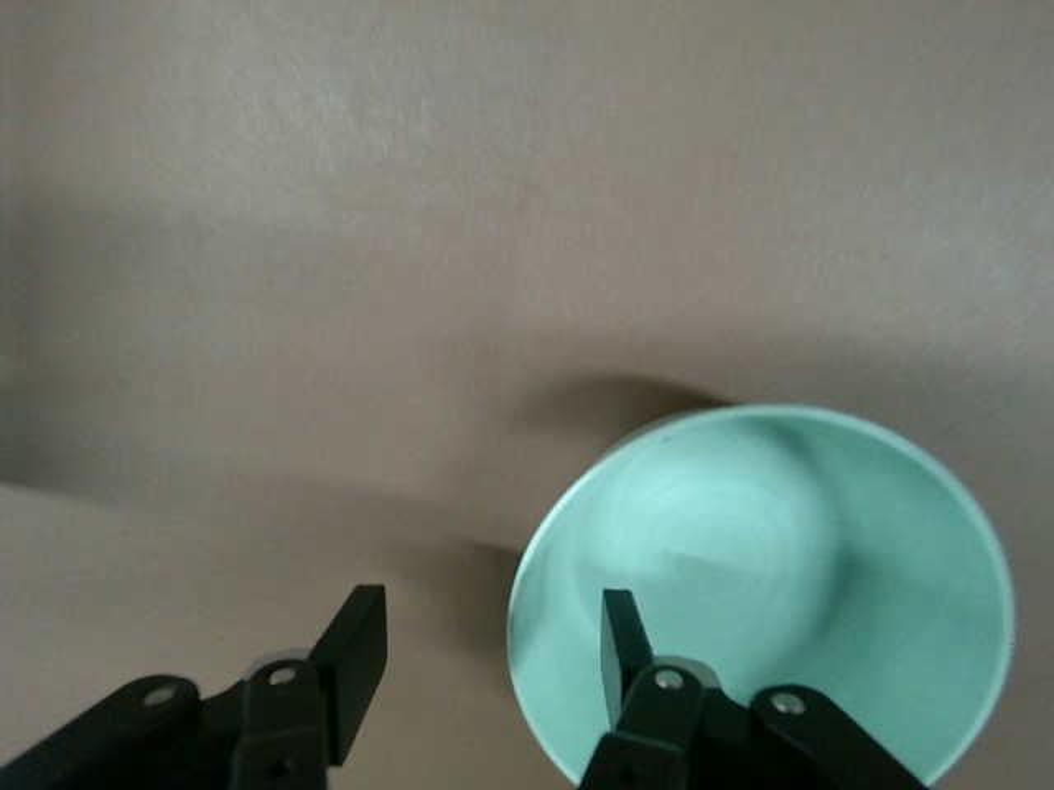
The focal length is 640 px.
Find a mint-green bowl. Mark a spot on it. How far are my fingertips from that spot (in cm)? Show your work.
Where the fingertips would meet: pixel (492, 643), depth ≈ 16.4 cm
Mint-green bowl: pixel (788, 543), depth ≈ 19.4 cm
Ahead = object depth − fingertip depth = 19.4 − 16.4 = 3.0 cm
Right of the fingertips ≈ 8.8 cm
Down from the fingertips ≈ -1.9 cm
Distance = √(ahead² + right² + down²) = √(3.0² + 8.8² + (-1.9)²) = 9.5 cm
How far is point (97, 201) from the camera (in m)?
0.187
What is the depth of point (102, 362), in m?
0.198
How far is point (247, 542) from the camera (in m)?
0.208
